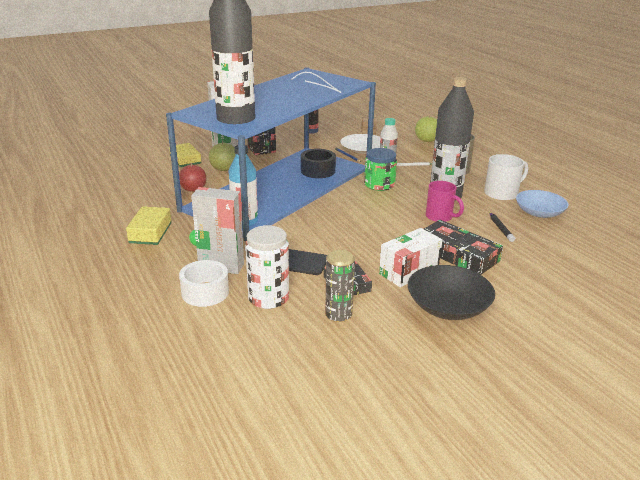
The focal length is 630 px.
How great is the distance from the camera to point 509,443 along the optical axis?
3.106ft

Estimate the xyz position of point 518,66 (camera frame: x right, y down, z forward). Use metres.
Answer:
(0.891, -0.779, 2.821)

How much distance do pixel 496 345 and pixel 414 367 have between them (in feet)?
0.554

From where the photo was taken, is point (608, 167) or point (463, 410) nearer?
point (463, 410)

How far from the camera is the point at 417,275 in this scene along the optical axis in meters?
1.271

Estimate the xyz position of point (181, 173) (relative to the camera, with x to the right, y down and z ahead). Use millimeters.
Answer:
(-361, -174, 1641)

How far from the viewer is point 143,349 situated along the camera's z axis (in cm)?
112.1

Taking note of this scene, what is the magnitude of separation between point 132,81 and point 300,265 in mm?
1549

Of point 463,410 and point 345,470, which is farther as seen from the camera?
point 463,410

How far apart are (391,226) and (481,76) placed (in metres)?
1.421

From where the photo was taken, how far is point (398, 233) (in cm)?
149.5

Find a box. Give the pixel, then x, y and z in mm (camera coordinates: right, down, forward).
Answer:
[466,247], at (317, 16, 1362)

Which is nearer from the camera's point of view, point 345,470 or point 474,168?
point 345,470

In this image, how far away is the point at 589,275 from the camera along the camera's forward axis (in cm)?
134.9

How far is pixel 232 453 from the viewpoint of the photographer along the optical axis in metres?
0.923

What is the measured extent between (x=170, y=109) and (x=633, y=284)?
161.1cm

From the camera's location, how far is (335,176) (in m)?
1.746

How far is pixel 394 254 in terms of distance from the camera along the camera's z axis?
128.1 centimetres
